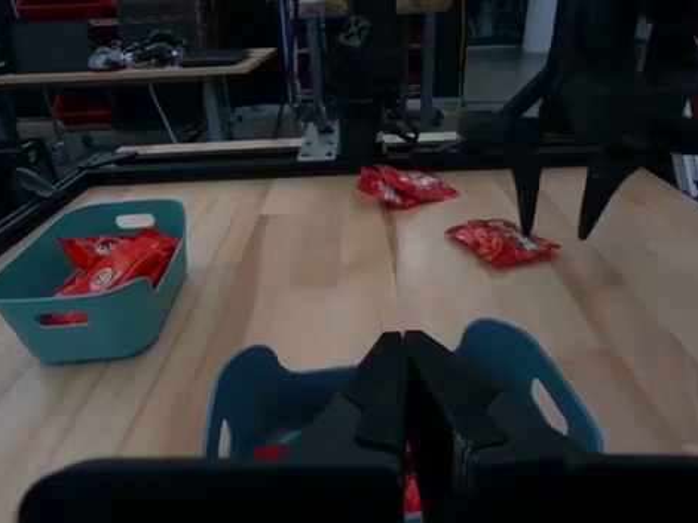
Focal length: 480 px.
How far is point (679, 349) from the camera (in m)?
0.314
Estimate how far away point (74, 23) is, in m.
2.239
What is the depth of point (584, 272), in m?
0.400
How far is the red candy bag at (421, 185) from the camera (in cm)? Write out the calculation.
Physical span ≈ 9.0 cm
Endpoints: (381, 177), (458, 194)
Span in pixels = √((458 − 381)² + (194 − 177)²) = 79 px
Distance = focal length × physical span / span in pixels = 480 × 9.0 / 79 = 54.7 cm
